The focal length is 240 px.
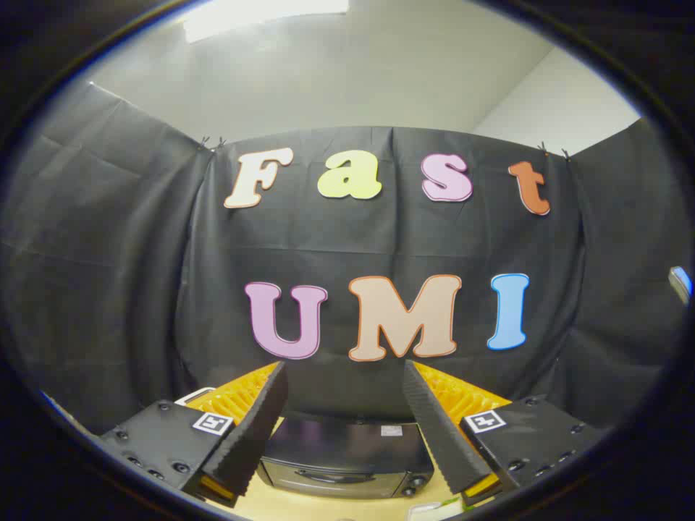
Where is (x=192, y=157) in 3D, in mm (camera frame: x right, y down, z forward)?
(-760, -589, 874)

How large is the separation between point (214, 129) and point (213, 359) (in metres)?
2.319

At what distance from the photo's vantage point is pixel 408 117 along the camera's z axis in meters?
1.755

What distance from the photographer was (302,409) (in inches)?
27.87

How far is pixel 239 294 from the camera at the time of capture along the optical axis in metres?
0.802

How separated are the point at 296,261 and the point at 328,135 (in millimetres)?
637

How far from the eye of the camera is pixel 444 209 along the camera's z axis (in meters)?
0.778

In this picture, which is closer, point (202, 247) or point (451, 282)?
point (451, 282)

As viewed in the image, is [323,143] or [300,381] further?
[323,143]

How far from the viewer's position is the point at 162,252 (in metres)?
0.744

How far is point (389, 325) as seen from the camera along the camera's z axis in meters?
0.720

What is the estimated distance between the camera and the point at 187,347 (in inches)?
30.67

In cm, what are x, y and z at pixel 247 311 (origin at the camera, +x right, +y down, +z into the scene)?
(-36.4, 20.9, 78.9)

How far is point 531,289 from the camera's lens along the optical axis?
686mm

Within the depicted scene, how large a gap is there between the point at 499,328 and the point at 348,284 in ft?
1.849

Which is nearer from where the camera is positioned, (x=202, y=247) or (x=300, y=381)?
(x=300, y=381)

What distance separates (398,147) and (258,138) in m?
0.653

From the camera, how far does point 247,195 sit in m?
0.870

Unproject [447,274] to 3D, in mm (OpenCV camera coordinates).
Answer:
(331, 51, 736)

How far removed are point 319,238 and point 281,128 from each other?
1623mm

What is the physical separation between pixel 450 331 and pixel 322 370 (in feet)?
1.499
